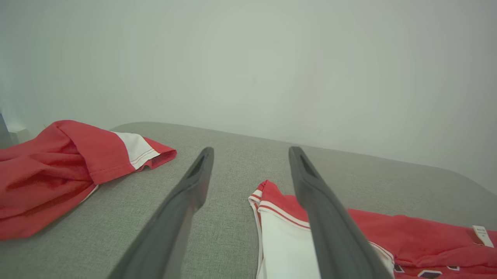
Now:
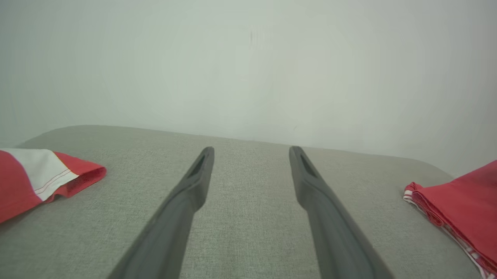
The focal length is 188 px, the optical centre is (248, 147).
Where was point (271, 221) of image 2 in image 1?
hidden
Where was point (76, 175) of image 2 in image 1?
[158, 153]
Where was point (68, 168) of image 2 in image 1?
[152, 148]
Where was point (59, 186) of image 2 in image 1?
[147, 160]
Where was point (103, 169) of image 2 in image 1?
[174, 151]
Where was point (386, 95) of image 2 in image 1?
[416, 106]
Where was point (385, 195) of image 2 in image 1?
[407, 194]
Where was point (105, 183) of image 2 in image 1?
[176, 161]
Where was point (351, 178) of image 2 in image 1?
[375, 178]
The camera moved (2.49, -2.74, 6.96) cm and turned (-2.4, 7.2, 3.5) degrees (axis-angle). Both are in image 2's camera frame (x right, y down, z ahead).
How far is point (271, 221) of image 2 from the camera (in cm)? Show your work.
Same point in image 1: hidden, so can't triangulate
Estimated depth ≈ 23.9 cm
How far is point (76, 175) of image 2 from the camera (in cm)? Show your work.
Same point in image 1: (158, 153)
Lens distortion: too large to triangulate
Estimated depth ≈ 22.5 cm
